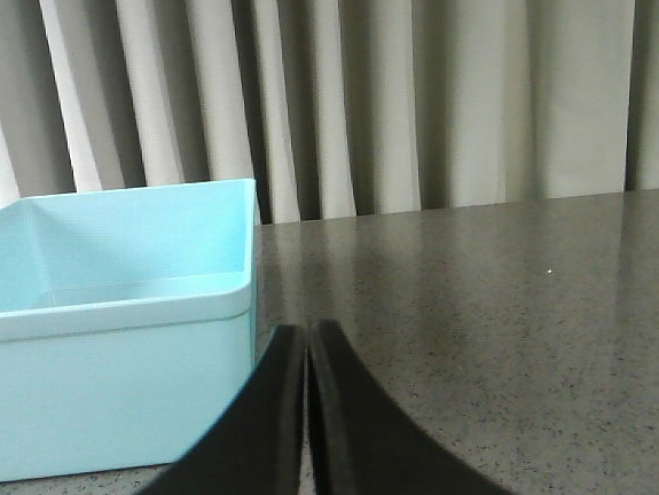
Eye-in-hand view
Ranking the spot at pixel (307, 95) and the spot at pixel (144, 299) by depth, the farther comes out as the spot at pixel (307, 95).
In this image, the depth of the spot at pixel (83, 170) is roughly seventy-four centimetres.
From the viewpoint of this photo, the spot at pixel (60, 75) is sixty-nine centimetres away.
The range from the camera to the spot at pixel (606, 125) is seventy-six centimetres.
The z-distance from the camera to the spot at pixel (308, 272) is fifty-nine centimetres.
